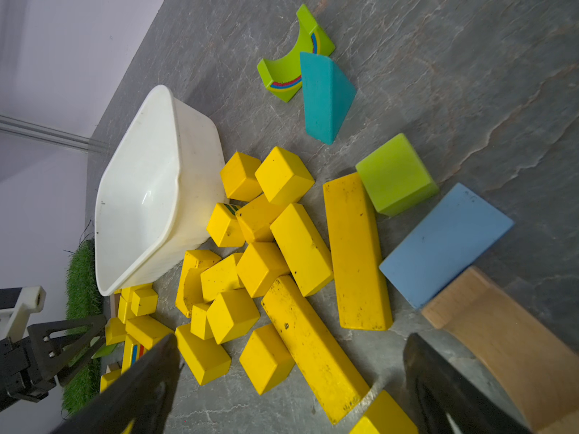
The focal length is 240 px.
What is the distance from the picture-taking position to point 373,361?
0.158 meters

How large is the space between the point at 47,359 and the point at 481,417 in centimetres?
43.2

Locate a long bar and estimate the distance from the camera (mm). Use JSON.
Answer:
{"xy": [312, 349], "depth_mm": 170}

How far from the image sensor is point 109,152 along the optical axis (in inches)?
22.86

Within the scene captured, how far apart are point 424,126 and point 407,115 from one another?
0.014 m

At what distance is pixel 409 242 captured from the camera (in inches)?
5.34

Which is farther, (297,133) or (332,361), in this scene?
(297,133)

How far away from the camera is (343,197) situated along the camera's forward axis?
163mm

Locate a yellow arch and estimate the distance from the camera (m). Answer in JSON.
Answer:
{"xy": [189, 281], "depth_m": 0.260}

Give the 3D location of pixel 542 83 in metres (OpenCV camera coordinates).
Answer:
(0.124, -0.061, 0.117)

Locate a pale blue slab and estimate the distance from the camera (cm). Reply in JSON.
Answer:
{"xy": [443, 244], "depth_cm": 12.5}

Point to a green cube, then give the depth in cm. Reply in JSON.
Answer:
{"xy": [394, 175], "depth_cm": 12.9}

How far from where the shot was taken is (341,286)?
15.9 cm

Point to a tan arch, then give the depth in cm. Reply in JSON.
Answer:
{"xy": [519, 349], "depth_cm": 10.8}

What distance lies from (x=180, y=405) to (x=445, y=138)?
1.207ft

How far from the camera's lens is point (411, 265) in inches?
5.28

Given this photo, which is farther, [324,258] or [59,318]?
[59,318]

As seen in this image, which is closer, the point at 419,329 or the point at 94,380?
the point at 419,329

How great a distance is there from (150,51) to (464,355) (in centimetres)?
61.5

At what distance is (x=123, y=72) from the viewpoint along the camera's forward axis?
56.8 cm

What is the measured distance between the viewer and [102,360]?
479mm

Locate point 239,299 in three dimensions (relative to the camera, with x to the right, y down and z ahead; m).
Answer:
(-0.044, 0.069, 0.221)
